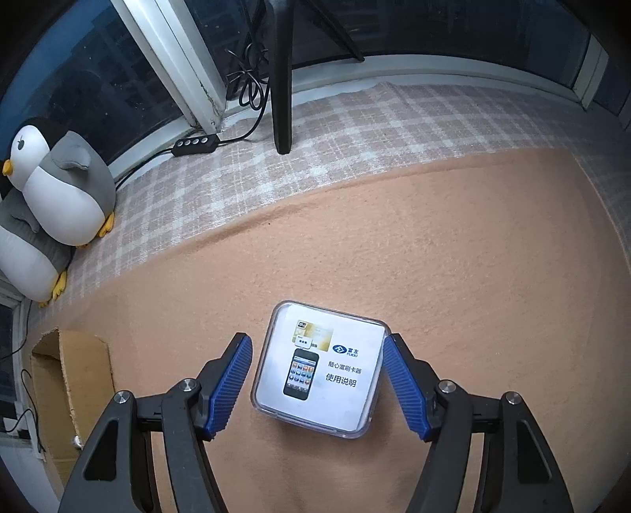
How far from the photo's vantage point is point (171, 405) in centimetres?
6.0

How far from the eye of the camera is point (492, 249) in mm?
152

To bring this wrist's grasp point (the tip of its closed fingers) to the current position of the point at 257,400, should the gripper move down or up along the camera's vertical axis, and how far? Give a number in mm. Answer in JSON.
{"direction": "down", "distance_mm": 37}

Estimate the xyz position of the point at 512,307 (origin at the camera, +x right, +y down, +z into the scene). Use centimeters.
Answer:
(14.5, 2.5, 13.6)

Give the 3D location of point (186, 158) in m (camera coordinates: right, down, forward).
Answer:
(-0.158, -0.140, 0.241)

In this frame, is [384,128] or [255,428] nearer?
[255,428]

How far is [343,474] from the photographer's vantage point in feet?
0.399

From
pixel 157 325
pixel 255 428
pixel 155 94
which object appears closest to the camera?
pixel 255 428

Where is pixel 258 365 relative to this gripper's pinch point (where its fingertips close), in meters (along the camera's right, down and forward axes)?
(-0.034, 0.017, 0.002)

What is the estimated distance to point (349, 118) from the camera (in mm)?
217

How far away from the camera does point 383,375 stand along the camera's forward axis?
14.0 cm

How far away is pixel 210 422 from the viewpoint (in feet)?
0.203

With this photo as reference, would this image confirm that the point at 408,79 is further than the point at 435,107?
Yes

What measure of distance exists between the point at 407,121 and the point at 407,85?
0.293 ft

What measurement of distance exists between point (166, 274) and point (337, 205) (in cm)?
16.0

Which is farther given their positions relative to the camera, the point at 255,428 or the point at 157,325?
the point at 157,325

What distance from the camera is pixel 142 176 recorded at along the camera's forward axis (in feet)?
0.826

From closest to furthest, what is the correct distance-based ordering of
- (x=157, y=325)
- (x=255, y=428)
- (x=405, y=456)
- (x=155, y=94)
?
(x=405, y=456)
(x=255, y=428)
(x=157, y=325)
(x=155, y=94)

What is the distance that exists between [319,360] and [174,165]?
27.8cm

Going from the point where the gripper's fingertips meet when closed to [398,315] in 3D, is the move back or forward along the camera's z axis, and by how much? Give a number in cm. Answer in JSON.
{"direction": "forward", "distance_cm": 2.1}

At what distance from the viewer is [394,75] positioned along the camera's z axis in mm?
236

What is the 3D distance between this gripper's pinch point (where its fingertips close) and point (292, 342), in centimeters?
1.5

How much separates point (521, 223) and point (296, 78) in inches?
11.84

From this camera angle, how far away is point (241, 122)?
0.778ft

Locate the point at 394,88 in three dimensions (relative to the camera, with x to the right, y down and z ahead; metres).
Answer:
(0.096, -0.226, 0.223)

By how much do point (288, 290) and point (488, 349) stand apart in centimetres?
14.9

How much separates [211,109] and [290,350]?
27.8 cm
